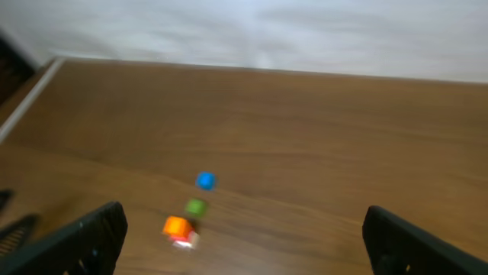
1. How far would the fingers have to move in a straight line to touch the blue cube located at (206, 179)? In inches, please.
roughly 17.7 inches
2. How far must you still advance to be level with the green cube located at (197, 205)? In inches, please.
About 10.7 inches.
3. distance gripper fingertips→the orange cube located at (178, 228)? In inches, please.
roughly 14.9 inches
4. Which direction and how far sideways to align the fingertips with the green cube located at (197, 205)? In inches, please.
For the green cube located at (197, 205): 4.5 inches to the left.
